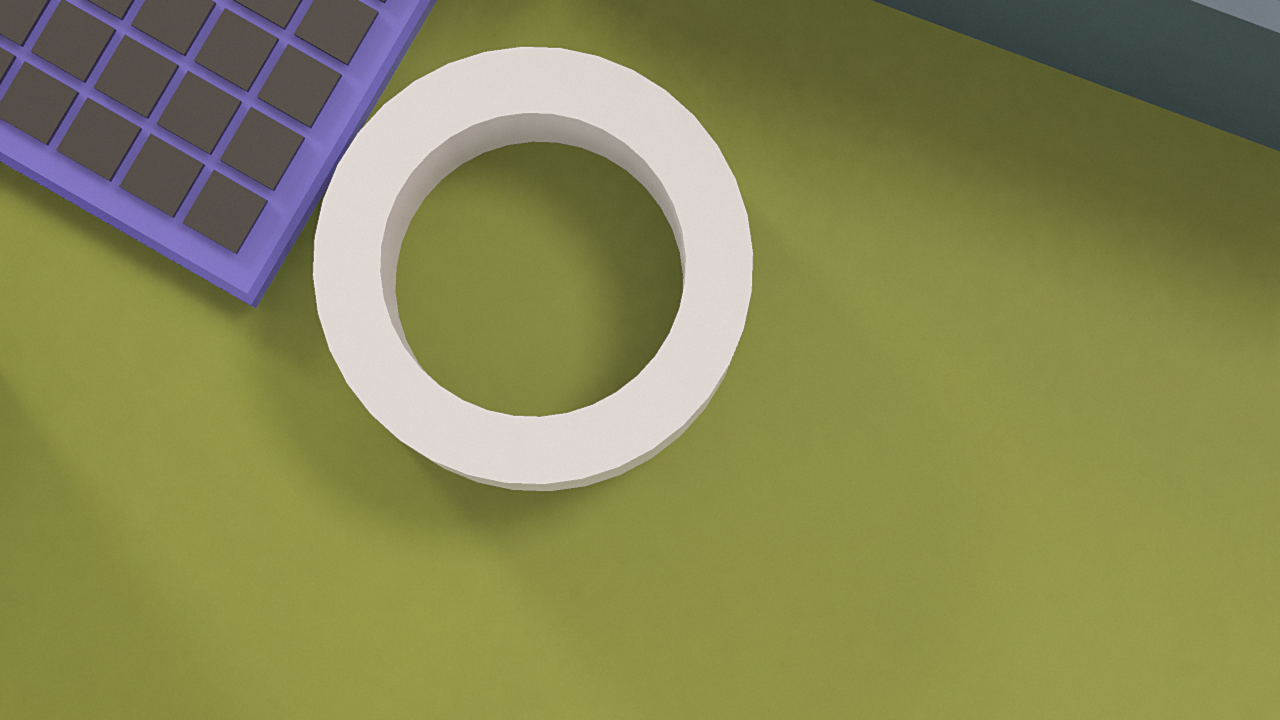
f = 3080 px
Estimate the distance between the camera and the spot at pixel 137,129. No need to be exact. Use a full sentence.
The spot at pixel 137,129 has a depth from the camera of 799 millimeters.
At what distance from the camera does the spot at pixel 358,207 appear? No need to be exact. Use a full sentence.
The spot at pixel 358,207 appears at a camera distance of 766 millimeters.
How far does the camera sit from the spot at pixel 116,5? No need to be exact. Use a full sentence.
Seen from the camera, the spot at pixel 116,5 lies at a depth of 802 millimeters.
